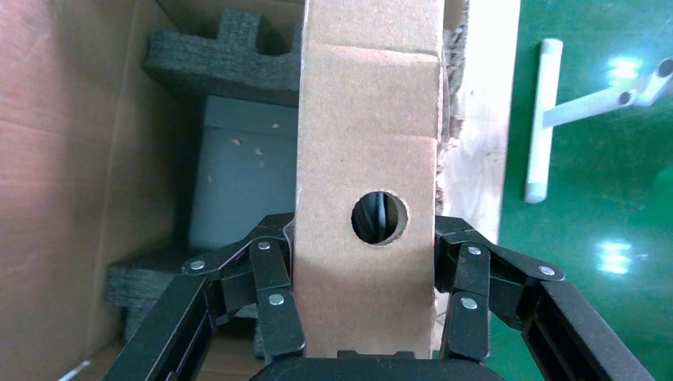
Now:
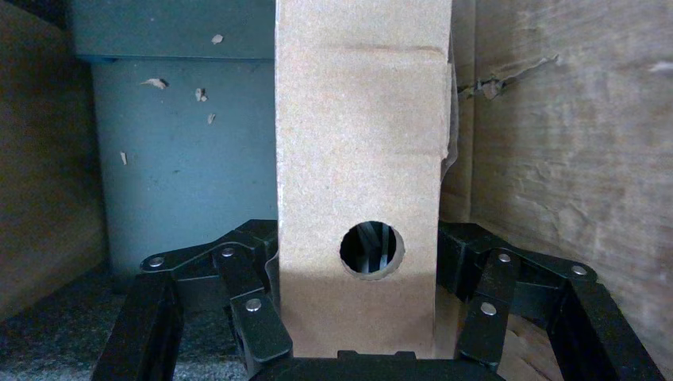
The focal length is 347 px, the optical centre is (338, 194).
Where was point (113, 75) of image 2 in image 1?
[213, 136]
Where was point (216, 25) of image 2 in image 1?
[276, 118]
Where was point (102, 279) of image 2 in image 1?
[175, 250]
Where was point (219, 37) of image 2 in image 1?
[276, 125]
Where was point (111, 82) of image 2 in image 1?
[212, 138]
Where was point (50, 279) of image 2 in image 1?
[153, 242]
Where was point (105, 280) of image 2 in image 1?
[178, 251]
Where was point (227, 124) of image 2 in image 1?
[269, 168]
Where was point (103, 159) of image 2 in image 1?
[198, 179]
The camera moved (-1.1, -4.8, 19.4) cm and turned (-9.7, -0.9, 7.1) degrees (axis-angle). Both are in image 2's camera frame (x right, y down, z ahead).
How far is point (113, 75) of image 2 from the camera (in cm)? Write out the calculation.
Same point in image 1: (213, 136)
Lens distortion: small
With the camera's turn undone = (213, 136) rotated by (9.7, 0.9, -7.1) degrees = (204, 90)
Shift in x = 204 - 113 = 91 px
Pixels from centre = 204 - 338 = -134 px
Depth = (focal length * move right - pixels from centre * move ahead) / shift = (347 * (-1.1) - (-134) * 19.4) / 91 = (-381.7 - (-2599.6)) / 91 = 2217.9 / 91 = 24.4 cm
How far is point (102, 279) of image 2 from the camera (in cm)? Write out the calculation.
Same point in image 1: (175, 250)
Lens distortion: small
With the camera's turn undone = (175, 250) rotated by (9.7, 0.9, -7.1) degrees = (189, 210)
Shift in x = 189 - 102 = 87 px
Pixels from centre = 189 - 338 = -149 px
Depth = (focal length * move right - pixels from centre * move ahead) / shift = (347 * (-1.1) - (-149) * 19.4) / 87 = (-381.7 - (-2890.6)) / 87 = 2508.9 / 87 = 28.8 cm
